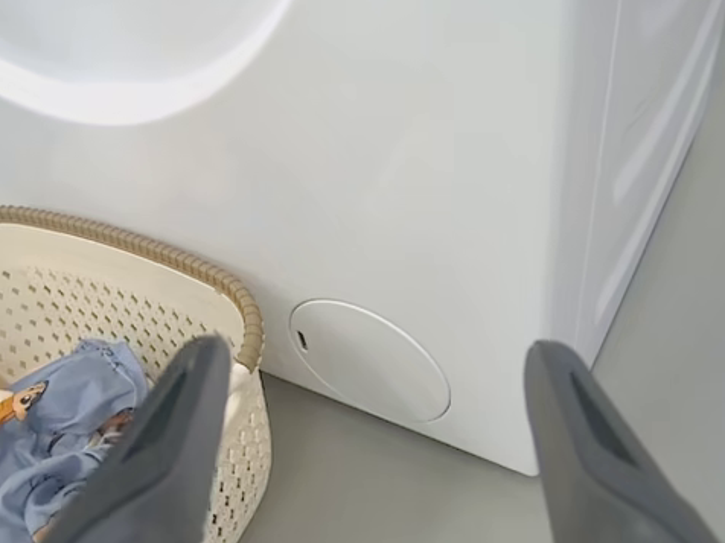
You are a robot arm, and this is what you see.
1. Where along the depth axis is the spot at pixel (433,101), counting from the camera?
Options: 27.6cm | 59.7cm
27.6cm
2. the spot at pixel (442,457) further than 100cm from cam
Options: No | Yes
No
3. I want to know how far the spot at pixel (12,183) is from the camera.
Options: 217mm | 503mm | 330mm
503mm
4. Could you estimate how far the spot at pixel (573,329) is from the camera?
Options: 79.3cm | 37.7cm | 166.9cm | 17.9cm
37.7cm
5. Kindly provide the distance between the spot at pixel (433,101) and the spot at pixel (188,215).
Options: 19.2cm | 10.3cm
19.2cm
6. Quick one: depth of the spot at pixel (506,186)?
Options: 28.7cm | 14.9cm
28.7cm
